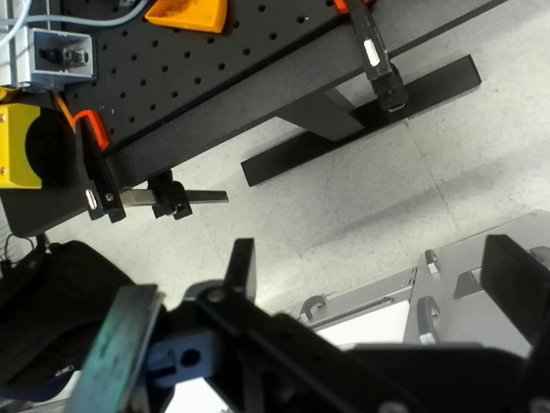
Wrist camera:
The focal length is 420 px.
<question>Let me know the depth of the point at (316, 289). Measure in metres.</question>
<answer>Estimated at 1.084 m.</answer>
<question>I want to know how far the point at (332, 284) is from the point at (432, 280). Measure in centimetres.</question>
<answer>About 35.7 cm.</answer>
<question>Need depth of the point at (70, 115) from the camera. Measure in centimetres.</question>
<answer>Maybe 41.8 cm.</answer>
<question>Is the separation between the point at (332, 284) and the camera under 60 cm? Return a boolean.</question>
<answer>False</answer>
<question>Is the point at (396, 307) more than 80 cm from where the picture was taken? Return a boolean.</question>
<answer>False</answer>
